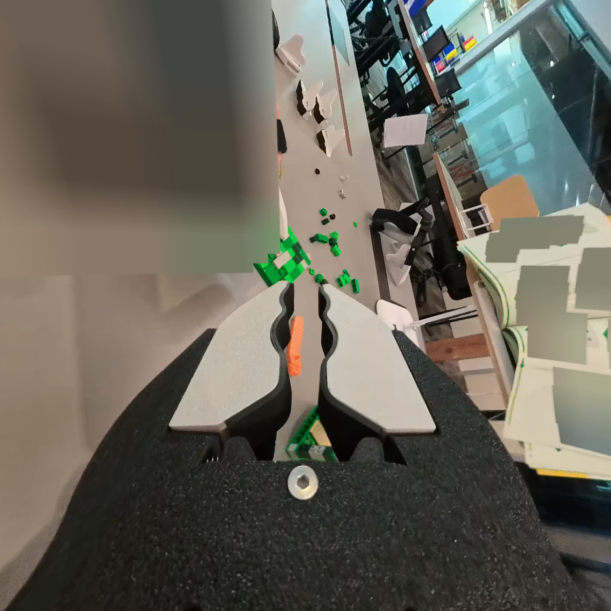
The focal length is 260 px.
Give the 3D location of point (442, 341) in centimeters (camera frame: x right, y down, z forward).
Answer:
(127.1, 33.2, 237.8)

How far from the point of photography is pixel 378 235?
0.60 metres

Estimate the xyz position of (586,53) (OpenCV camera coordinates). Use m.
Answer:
(3.585, -3.212, 3.265)

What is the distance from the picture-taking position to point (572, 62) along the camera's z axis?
3349mm

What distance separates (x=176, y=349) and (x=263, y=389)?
0.17 metres

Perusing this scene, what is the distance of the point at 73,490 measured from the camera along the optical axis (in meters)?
0.15

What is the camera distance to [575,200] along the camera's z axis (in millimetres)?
3081

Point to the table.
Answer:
(357,172)

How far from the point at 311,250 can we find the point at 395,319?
25.3 centimetres

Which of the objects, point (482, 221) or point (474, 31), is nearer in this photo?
point (482, 221)

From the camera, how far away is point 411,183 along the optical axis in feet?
14.61

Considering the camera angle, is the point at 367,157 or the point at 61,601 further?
the point at 367,157

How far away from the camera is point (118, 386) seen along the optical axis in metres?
0.17

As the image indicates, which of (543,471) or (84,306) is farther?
(543,471)

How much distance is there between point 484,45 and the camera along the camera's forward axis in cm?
408.1

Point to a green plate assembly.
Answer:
(287,261)

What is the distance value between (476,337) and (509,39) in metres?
4.99

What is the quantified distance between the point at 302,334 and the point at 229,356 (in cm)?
23.0

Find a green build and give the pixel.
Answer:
(311, 439)

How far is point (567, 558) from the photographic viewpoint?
234.6 cm

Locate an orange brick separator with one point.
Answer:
(295, 347)
